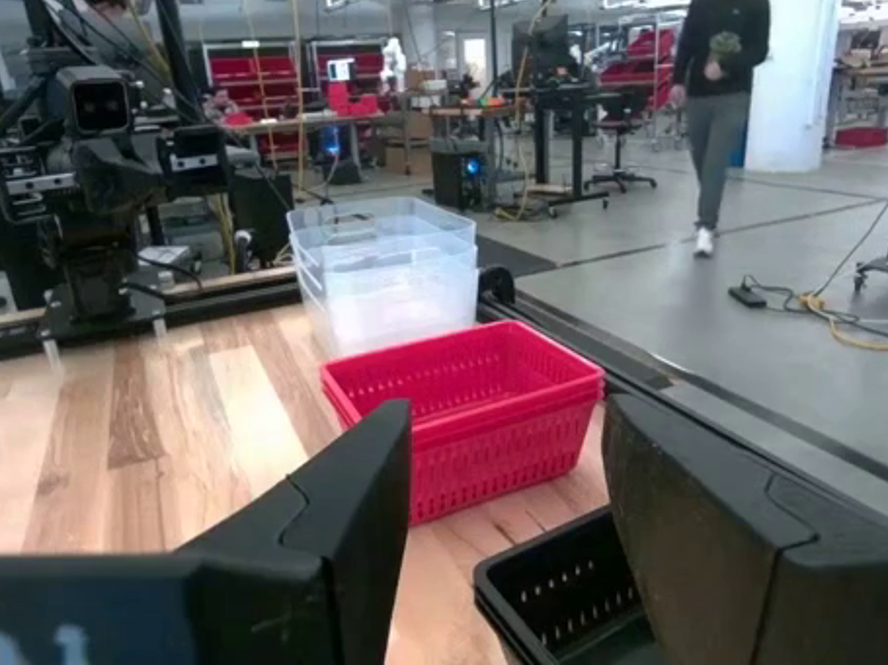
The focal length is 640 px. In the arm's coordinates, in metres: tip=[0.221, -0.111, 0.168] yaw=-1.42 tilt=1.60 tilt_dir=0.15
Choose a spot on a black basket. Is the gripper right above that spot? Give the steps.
Black basket: at (559, 603)
Going straight down, the gripper lands: below the image
Gap right in the image: about 0.029 m
Gap up in the image: about 0.117 m
Image right, in the arm's axes = (cos(yaw), sin(yaw)) = (cos(-1.42), sin(-1.42)) = (0.150, -0.989)
Image up, in the arm's axes = (-sin(yaw), cos(yaw)) = (0.989, 0.150)
Move = gap right * image right + gap up * image up = 0.029 * (0.150, -0.989) + 0.117 * (0.989, 0.150) = (0.120, -0.011) m
New position = tip + move = (0.221, -0.111) + (0.120, -0.011) = (0.341, -0.122) m
Length of the move = sqrt(0.120^2 + (-0.011)^2) = 0.121 m
Lined up (within 0.02 m)? 0.121 >= 0.02, so no
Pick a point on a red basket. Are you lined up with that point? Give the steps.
Red basket: at (510, 371)
Going straight down, the gripper lands: below the image
Gap right in the image: about 0.028 m
Gap up in the image: about 0.338 m
Image right, in the arm's axes = (cos(yaw), sin(yaw)) = (cos(-1.42), sin(-1.42)) = (0.150, -0.989)
Image up, in the arm's axes = (-sin(yaw), cos(yaw)) = (0.989, 0.150)
Move = gap right * image right + gap up * image up = 0.028 * (0.150, -0.989) + 0.338 * (0.989, 0.150) = (0.338, 0.023) m
New position = tip + move = (0.221, -0.111) + (0.338, 0.023) = (0.559, -0.088) m
Length of the move = sqrt(0.338^2 + 0.023^2) = 0.339 m
Lined up (within 0.02 m)? 0.339 >= 0.02, so no
